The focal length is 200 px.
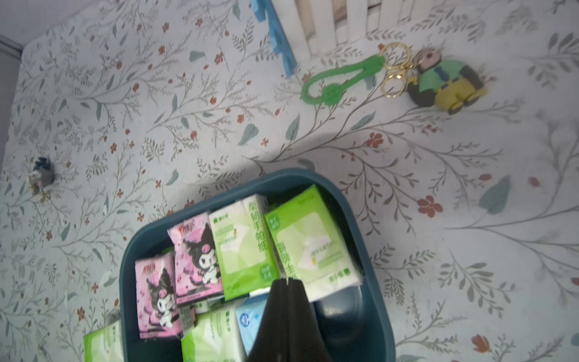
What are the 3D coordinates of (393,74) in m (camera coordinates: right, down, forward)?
(0.110, -0.100, 0.210)

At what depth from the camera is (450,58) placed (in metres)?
0.196

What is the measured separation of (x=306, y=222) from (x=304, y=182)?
33 millimetres

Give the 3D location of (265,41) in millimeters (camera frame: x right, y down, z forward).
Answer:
(-28, -170, 273)

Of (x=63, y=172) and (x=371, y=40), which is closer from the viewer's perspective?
(x=371, y=40)

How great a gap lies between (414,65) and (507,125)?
0.307 feet

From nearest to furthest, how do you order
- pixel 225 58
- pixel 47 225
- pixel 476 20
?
pixel 476 20
pixel 225 58
pixel 47 225

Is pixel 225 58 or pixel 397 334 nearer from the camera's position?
pixel 397 334

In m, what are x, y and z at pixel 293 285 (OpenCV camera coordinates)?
(0.003, 0.044, 0.088)

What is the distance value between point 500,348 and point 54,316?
1.934ft

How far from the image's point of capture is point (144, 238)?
217 millimetres

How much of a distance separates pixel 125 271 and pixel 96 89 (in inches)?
14.49

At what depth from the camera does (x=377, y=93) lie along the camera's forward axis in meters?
0.214

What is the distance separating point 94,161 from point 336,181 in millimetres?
427

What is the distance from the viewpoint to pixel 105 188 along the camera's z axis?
34.3cm

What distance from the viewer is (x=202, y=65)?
0.306m

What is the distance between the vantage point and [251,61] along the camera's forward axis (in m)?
0.276

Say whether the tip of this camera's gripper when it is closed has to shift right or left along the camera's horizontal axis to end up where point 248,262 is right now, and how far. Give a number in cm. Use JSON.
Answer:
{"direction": "left", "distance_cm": 3.3}

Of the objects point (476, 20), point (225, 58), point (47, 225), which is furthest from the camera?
point (47, 225)

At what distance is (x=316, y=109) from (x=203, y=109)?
168mm

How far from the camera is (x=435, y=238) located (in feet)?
0.590

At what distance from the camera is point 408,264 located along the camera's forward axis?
0.603ft

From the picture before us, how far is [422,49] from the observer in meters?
0.206

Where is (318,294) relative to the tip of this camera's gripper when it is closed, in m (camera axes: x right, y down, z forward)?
(0.023, 0.030, 0.054)

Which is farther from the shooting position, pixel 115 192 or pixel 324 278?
pixel 115 192

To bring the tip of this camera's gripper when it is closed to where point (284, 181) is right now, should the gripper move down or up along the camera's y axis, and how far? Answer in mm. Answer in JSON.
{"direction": "up", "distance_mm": 48}

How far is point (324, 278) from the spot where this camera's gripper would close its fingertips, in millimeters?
63
